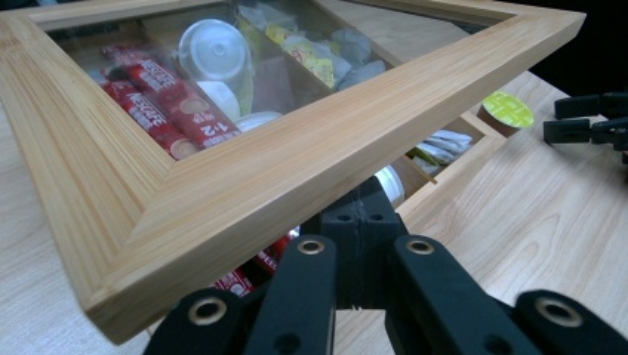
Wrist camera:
> Let me know the depth of the point at x=428, y=114. I need it in cm.
9.8 cm
> What's the distance from my viewpoint to the point at x=339, y=206 (cm)?
8.6 cm
> What's the range from the camera to the point at x=248, y=240 (cm)?
7.1 cm
